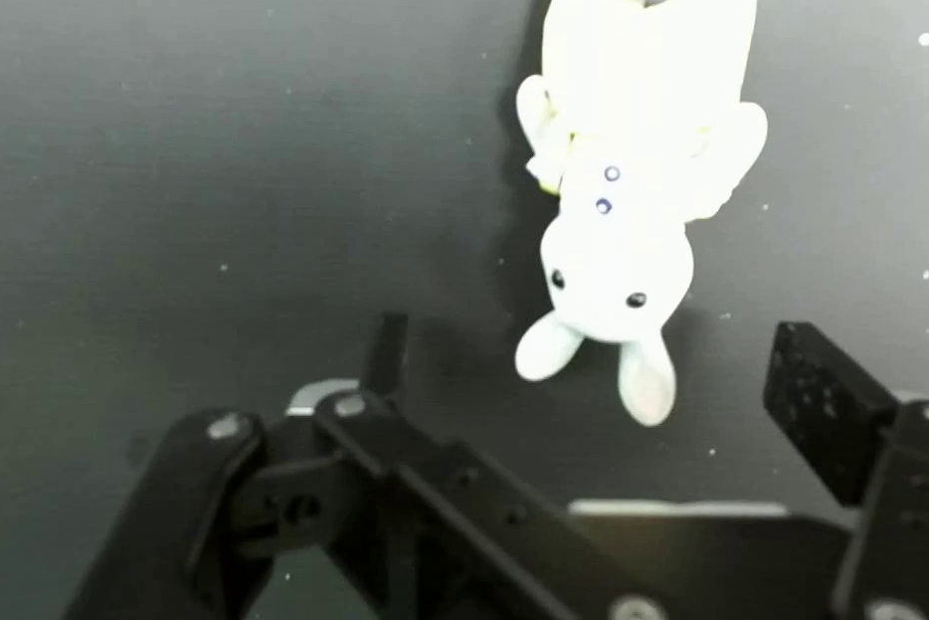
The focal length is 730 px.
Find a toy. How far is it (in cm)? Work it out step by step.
Pixel: (636, 103)
Endpoints: (525, 135), (722, 204)
Apparent size = sqrt((722 - 525)^2 + (204 - 135)^2) = 209 px
Actual size ≈ 4.4 cm
Distance from the camera = focal length * actual size / apparent size = 730 * 4.4 / 209 = 15.4 cm
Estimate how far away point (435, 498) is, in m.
0.09
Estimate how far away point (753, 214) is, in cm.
18.1
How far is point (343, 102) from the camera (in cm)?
16.3
